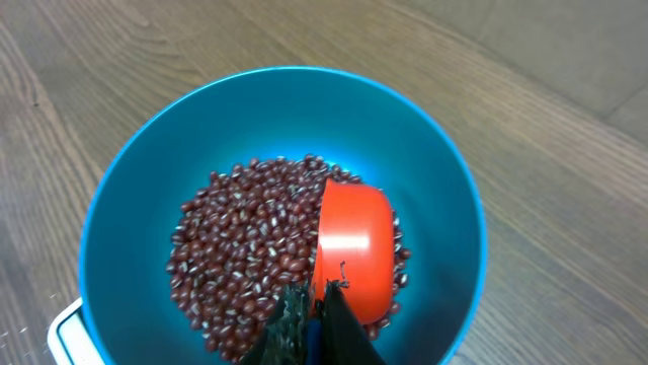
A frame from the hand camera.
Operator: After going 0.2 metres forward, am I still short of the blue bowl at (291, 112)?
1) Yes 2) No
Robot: 2)
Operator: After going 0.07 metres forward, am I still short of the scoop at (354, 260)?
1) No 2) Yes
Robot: 1)
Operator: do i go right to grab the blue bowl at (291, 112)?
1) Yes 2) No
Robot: 2)
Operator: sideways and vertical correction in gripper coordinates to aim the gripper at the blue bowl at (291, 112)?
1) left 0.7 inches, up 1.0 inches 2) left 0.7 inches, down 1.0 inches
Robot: 1)
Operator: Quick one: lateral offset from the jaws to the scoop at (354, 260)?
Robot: Right 0.5 inches
